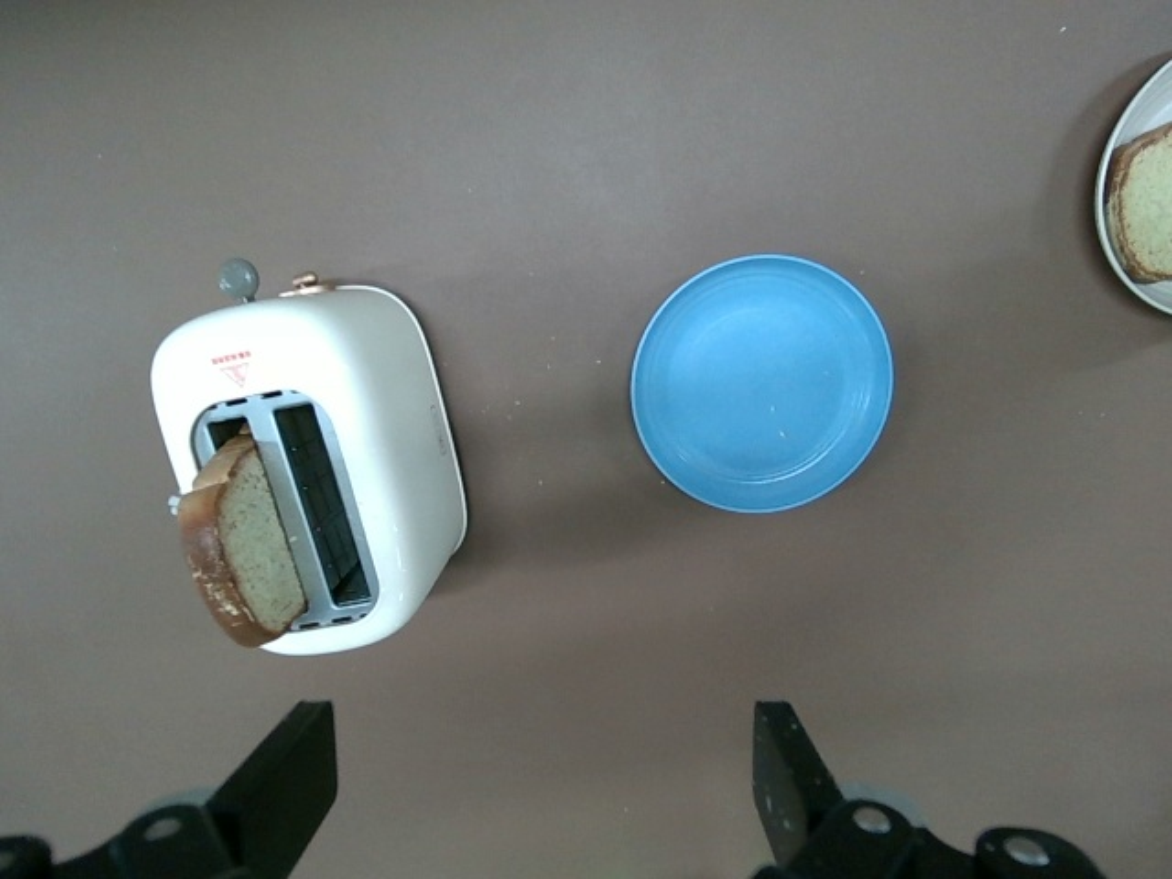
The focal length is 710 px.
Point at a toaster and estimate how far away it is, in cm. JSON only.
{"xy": [323, 367], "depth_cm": 40.4}
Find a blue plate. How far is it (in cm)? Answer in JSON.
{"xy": [762, 374], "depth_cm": 55.0}
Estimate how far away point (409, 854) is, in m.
0.688
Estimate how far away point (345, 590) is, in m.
0.460
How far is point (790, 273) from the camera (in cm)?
52.3
